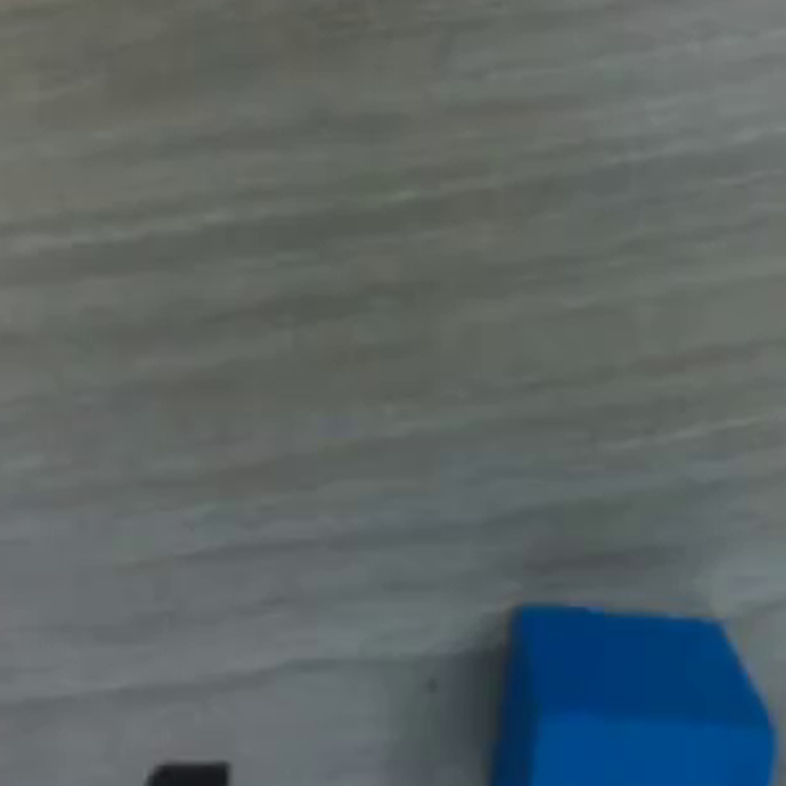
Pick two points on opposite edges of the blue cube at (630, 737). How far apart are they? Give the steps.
Real span ≈ 3.1 cm
Edge pixels: (500, 737), (774, 737)
Span in the image = 774 − 500 = 274 px
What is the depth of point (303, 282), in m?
0.179
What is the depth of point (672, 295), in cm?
17.9
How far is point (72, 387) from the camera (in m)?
0.181
